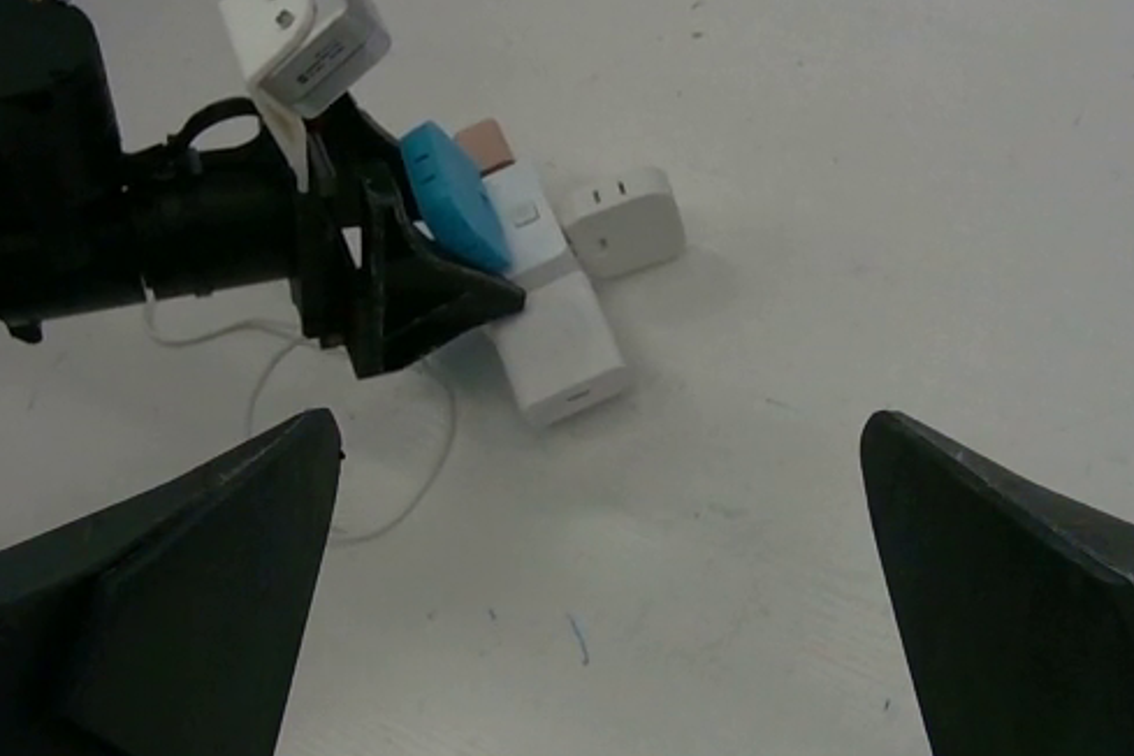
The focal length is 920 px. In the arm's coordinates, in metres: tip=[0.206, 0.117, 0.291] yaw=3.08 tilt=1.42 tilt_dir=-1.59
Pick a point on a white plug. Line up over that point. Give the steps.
White plug: at (622, 221)
Spot straight below the gripper: (781, 693)
Offset right in the picture ≈ -0.052 m
Offset up in the picture ≈ 0.212 m
Picture right, in the arm's axes = (cos(yaw), sin(yaw)) = (cos(3.08), sin(3.08)) = (-0.998, 0.062)
Picture up, in the arm's axes = (-sin(yaw), cos(yaw)) = (-0.062, -0.998)
Move = offset right × picture right + offset up × picture up = -0.052 × (-0.998, 0.062) + 0.212 × (-0.062, -0.998) = (0.039, -0.215) m
New position = tip + move = (0.206, 0.117) + (0.039, -0.215) = (0.245, -0.098) m
Distance to move = √(0.039² + (-0.215)²) = 0.219 m
Already lined up (within 0.02 m)? 0.219 ≥ 0.02, so no
